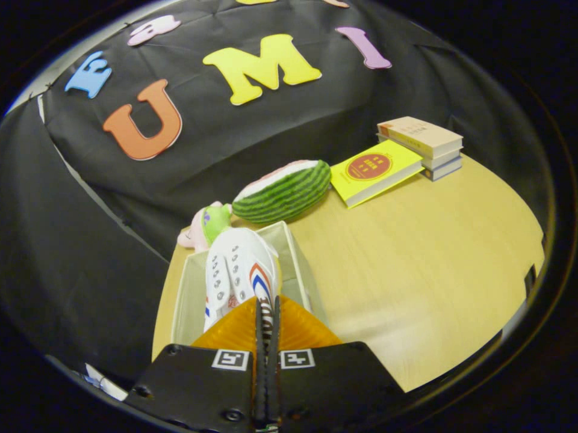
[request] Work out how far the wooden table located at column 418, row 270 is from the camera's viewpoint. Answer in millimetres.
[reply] That's 306 millimetres.
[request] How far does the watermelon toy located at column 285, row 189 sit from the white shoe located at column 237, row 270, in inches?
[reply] Somewhere around 13.6 inches.
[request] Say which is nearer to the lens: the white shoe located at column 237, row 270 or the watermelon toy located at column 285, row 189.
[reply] The white shoe, by the look of it.
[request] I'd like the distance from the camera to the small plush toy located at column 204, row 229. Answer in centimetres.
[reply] The camera is 50.3 centimetres from the small plush toy located at column 204, row 229.
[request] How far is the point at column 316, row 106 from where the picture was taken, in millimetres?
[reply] Somewhere near 624 millimetres.
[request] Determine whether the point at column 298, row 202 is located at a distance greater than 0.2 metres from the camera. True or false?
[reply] True
